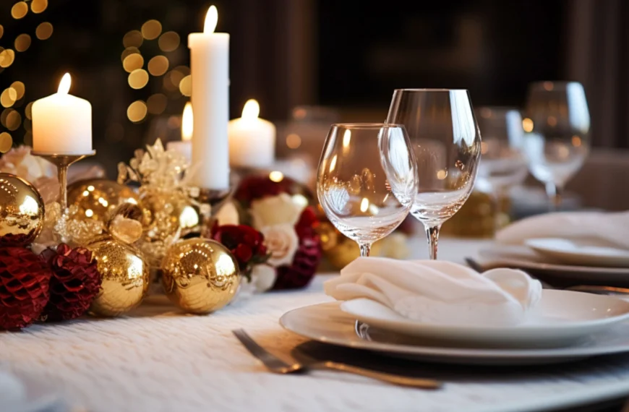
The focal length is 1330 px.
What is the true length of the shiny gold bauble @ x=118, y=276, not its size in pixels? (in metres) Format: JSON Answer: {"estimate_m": 0.07}
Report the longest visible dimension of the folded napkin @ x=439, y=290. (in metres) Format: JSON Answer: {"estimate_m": 0.18}
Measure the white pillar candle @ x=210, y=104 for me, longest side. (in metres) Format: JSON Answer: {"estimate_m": 0.19}
